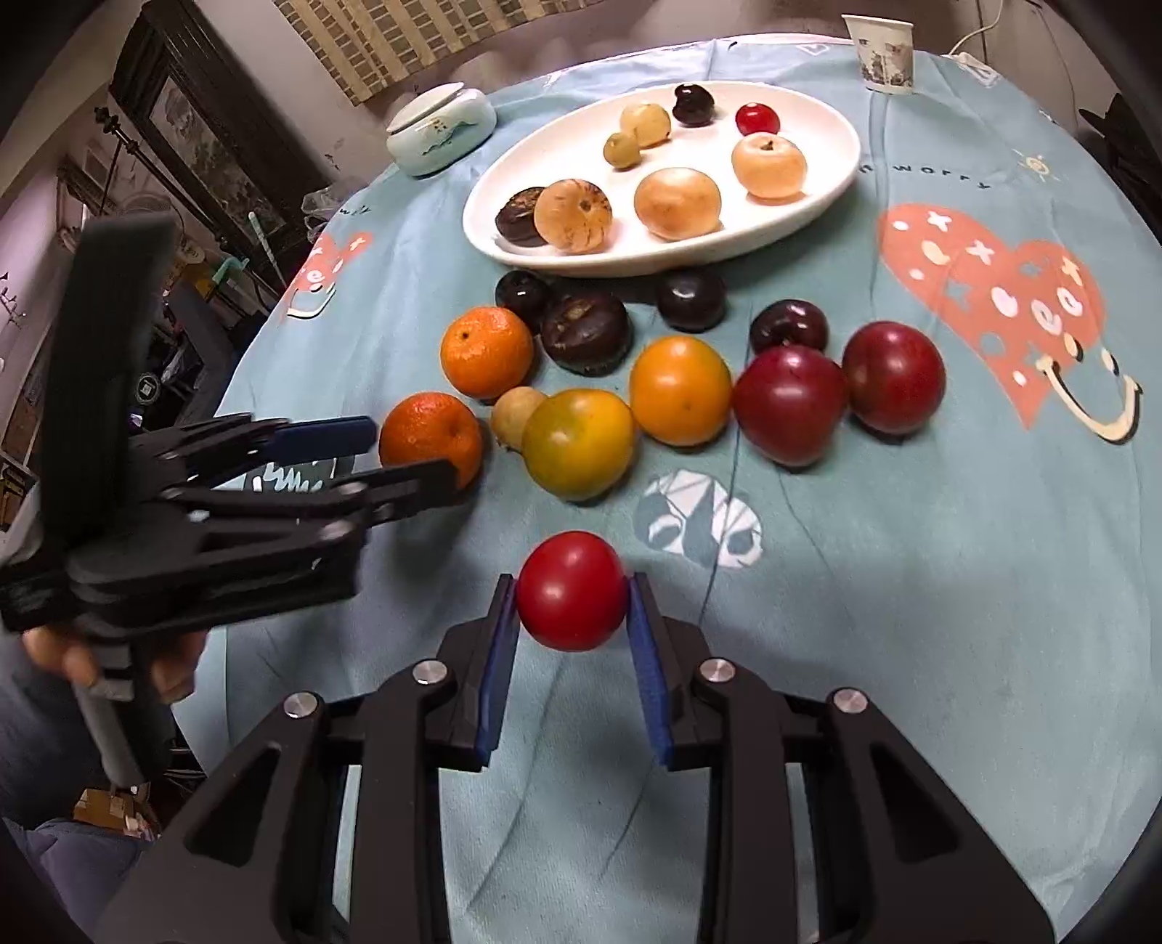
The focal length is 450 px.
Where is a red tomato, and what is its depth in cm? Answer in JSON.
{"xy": [571, 584], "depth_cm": 10.8}
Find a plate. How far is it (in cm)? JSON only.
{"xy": [566, 149], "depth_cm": 28.8}
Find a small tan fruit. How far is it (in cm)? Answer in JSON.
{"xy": [574, 214], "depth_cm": 19.7}
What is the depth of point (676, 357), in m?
0.145
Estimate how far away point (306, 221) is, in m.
1.067
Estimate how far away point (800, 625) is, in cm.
12.3
